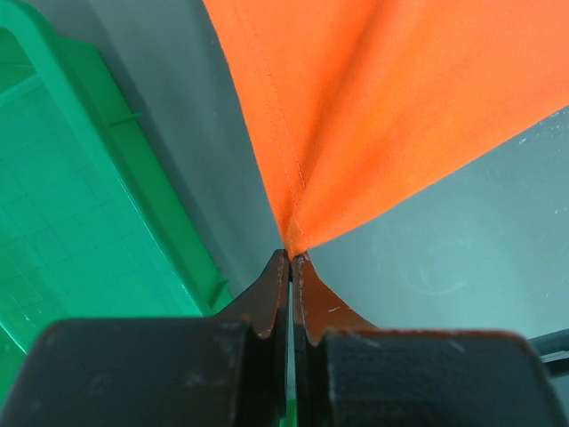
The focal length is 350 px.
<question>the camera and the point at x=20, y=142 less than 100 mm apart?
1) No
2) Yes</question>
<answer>1</answer>
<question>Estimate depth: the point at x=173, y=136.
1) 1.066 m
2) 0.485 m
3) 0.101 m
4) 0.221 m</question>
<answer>4</answer>
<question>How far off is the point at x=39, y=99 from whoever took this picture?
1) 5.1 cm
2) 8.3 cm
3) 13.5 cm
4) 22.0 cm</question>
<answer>4</answer>
